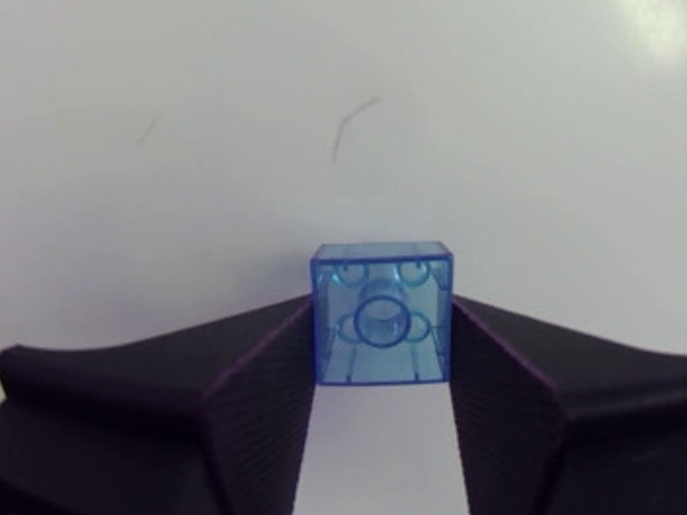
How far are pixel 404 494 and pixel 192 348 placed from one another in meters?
0.13

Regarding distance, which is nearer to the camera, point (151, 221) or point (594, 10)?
point (594, 10)

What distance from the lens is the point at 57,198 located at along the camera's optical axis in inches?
5.45

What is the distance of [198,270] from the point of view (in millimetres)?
140

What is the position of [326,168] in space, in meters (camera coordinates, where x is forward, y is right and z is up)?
(0.127, -0.005, 0.026)

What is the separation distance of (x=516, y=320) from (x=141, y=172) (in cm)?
11.8

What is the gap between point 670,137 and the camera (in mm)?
114

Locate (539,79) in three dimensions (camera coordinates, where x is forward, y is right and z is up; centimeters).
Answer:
(11.4, 5.8, 5.1)

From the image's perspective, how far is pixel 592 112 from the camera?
11.5 cm

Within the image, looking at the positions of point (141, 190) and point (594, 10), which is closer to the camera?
point (594, 10)

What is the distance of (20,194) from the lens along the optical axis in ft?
0.46

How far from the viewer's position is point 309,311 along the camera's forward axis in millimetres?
100

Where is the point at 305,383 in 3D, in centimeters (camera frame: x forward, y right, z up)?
(9.8, -0.9, -2.9)

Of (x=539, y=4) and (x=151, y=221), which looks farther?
(x=151, y=221)

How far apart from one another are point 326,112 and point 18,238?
13.6 cm

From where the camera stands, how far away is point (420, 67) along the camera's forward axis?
0.381ft

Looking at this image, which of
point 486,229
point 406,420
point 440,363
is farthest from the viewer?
point 406,420

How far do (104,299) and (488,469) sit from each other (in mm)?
138

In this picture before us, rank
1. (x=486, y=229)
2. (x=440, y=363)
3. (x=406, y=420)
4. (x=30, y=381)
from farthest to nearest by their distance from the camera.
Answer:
(x=406, y=420), (x=486, y=229), (x=440, y=363), (x=30, y=381)

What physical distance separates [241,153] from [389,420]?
102mm

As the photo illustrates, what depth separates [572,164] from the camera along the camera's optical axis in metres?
0.12

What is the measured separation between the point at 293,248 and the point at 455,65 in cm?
7.3

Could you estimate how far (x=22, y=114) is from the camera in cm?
13.1
